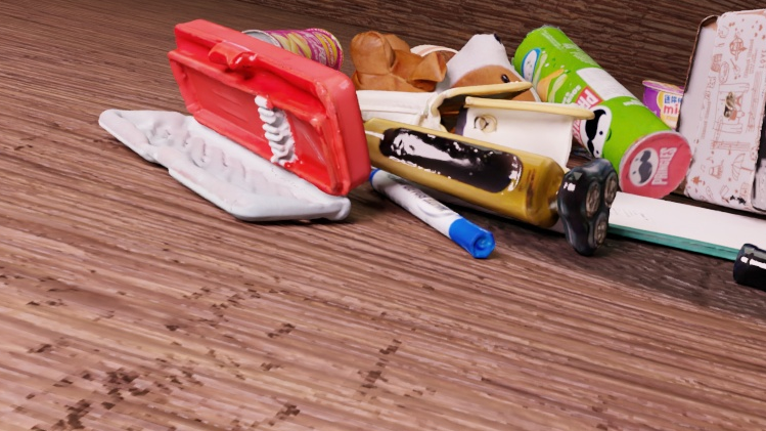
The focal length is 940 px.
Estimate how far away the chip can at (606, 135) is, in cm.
89.8
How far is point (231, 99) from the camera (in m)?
0.532
